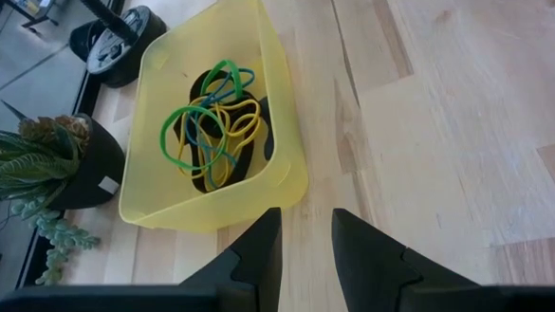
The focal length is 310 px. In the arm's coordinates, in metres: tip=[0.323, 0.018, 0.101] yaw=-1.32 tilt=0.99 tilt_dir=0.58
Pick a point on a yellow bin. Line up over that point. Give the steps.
Yellow bin: pixel (230, 32)
Where the gripper would land: (369, 278)
Gap right in the image ≈ -0.083 m
Gap up in the image ≈ 0.223 m
Image right, in the arm's axes = (cos(yaw), sin(yaw)) = (cos(-1.32), sin(-1.32)) = (0.248, -0.969)
Image up, in the arm's axes = (-sin(yaw), cos(yaw)) = (0.969, 0.248)
Move = gap right · image right + gap up · image up = -0.083 · (0.248, -0.969) + 0.223 · (0.969, 0.248) = (0.196, 0.136) m
Target = tip + move = (0.323, 0.018) + (0.196, 0.136) = (0.519, 0.154) m
Length of the move = √(0.196² + 0.136²) = 0.239 m
Lined up before the move (within 0.02 m)? 0.239 ≥ 0.02, so no
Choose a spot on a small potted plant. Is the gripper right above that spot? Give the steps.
Small potted plant: pixel (54, 165)
Where the gripper would land: (369, 278)
Gap right in the image ≈ -0.233 m
Gap up in the image ≈ 0.100 m
Image right, in the arm's axes = (cos(yaw), sin(yaw)) = (cos(-1.32), sin(-1.32)) = (0.248, -0.969)
Image up, in the arm's axes = (-sin(yaw), cos(yaw)) = (0.969, 0.248)
Move = gap right · image right + gap up · image up = -0.233 · (0.248, -0.969) + 0.100 · (0.969, 0.248) = (0.039, 0.251) m
Target = tip + move = (0.323, 0.018) + (0.039, 0.251) = (0.362, 0.269) m
Length of the move = √(0.039² + 0.251²) = 0.254 m
Lined up (within 0.02 m)? 0.254 ≥ 0.02, so no
